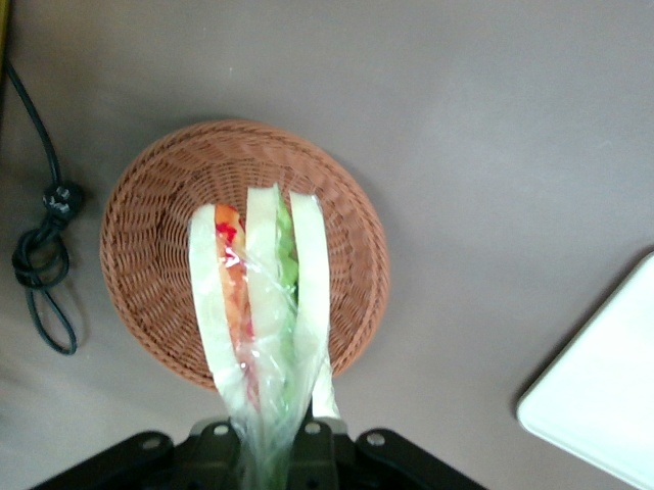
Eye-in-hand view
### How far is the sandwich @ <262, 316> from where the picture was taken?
14 centimetres.

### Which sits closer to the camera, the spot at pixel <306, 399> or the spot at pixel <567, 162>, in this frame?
The spot at pixel <306, 399>.

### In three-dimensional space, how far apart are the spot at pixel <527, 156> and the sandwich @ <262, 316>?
35 centimetres.

